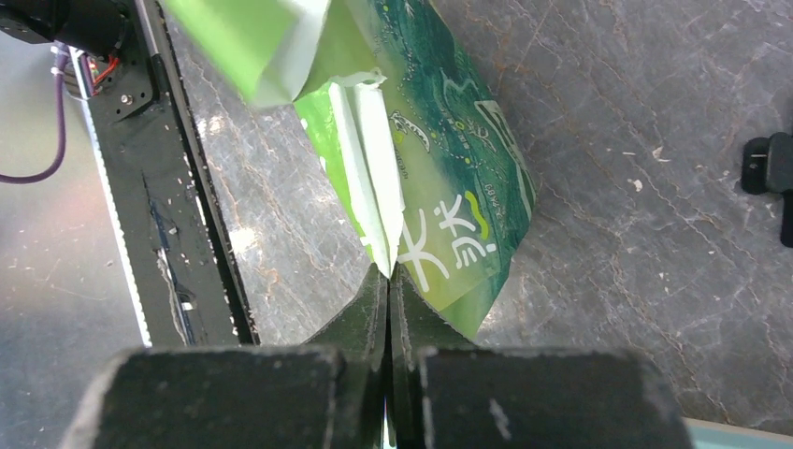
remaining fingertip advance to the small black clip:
96 millimeters.
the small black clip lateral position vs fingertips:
228 millimeters right.
